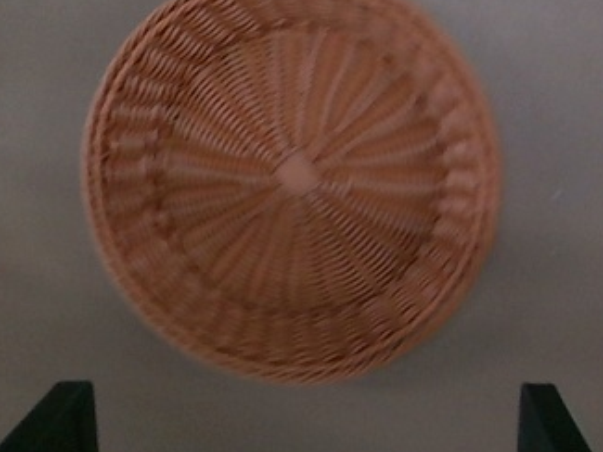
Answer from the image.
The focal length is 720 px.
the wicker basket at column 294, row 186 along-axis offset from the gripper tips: 38 centimetres.
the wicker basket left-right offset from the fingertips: Left 4 centimetres.
